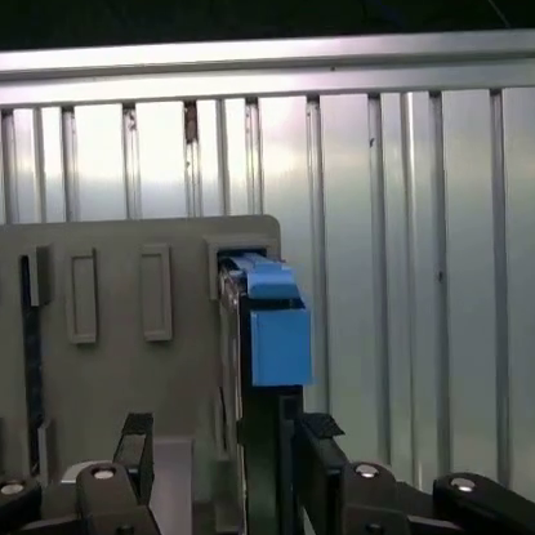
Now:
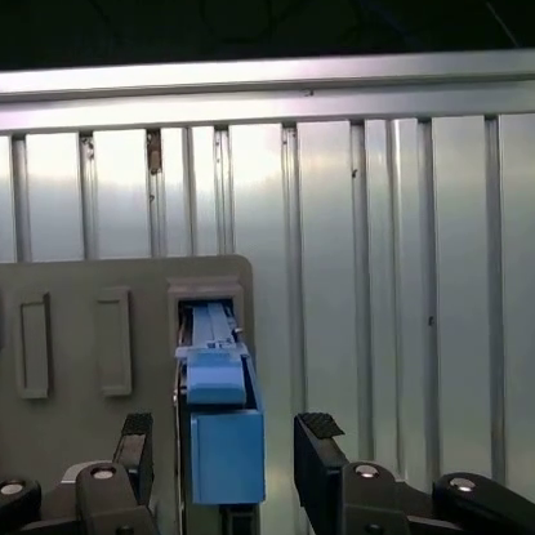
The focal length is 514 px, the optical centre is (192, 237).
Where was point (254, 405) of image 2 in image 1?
[303, 306]
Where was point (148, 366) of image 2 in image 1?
[186, 315]
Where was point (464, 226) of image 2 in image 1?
[471, 190]
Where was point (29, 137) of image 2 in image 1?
[77, 108]
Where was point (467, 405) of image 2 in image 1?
[473, 353]
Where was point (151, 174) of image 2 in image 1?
[188, 143]
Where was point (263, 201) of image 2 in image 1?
[289, 168]
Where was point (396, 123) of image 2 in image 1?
[409, 96]
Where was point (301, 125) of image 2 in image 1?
[323, 98]
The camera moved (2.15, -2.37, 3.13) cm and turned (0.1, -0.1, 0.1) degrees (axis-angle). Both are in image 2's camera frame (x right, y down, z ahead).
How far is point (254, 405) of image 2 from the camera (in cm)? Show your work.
In image 1: (303, 306)
Lens distortion: small
Corrected for the turn = (303, 306) rotated by (-0.1, 0.1, -0.1) degrees = (304, 307)
Parallax in y = 307 − 405 = -98 px
Pixels from centre = 307 − 237 = 70 px
Depth = (focal length × move down − pixels from centre × move ahead) / parallax = (514 × (-2.37) − 70 × 3.13) / (-98) = (-1218.18 − 219.1) / (-98) = -1437.28 / (-98) = 14.7 cm
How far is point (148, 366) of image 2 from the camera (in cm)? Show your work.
In image 1: (186, 315)
Lens distortion: small
Corrected for the turn = (186, 315) rotated by (-0.1, 0.1, -0.1) degrees = (187, 316)
Parallax in y = 316 − 366 = -50 px
Pixels from centre = 316 − 237 = 79 px
Depth = (focal length × move down − pixels from centre × move ahead) / parallax = (514 × (-2.37) − 79 × 3.13) / (-50) = (-1218.18 − 247.27) / (-50) = -1465.45 / (-50) = 29.3 cm
